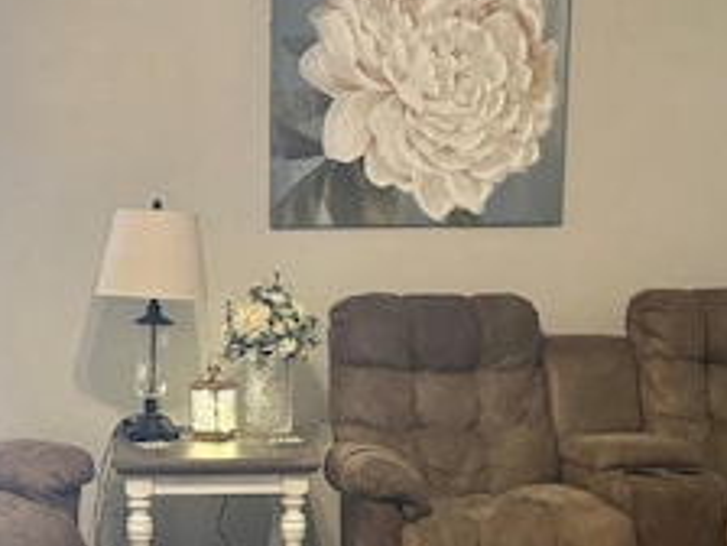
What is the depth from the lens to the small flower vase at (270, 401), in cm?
452.7
